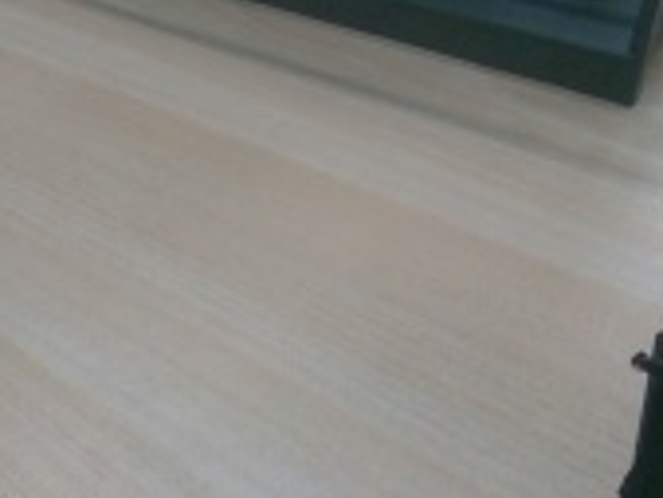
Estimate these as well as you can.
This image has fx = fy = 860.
point x=17, y=272 observed depth:
7.4 in.
point x=590, y=492 observed depth:
5.7 in.
point x=500, y=496 observed depth:
5.7 in.
point x=253, y=166 observed depth:
8.4 in.
